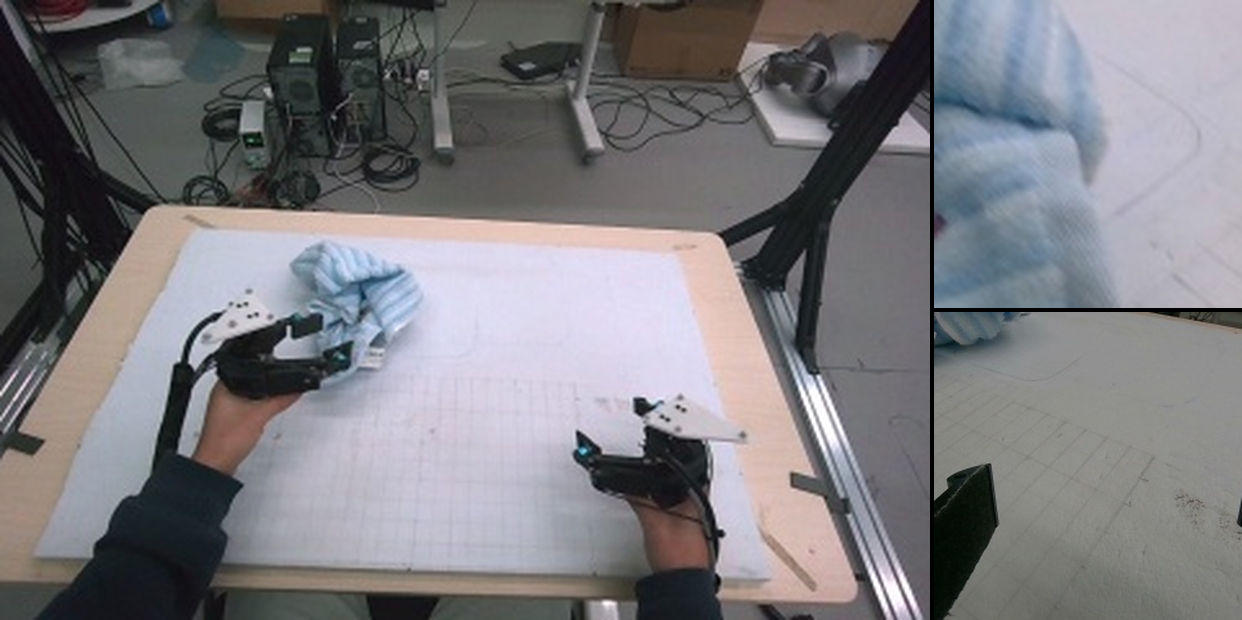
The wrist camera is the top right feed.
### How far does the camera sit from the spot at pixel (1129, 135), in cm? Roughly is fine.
29 centimeters

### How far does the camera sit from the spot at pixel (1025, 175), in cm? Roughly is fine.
17 centimeters

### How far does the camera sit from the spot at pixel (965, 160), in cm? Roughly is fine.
17 centimeters

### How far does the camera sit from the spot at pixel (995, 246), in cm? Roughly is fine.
17 centimeters

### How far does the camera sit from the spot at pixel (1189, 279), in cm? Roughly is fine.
23 centimeters

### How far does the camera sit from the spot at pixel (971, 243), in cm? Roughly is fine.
17 centimeters

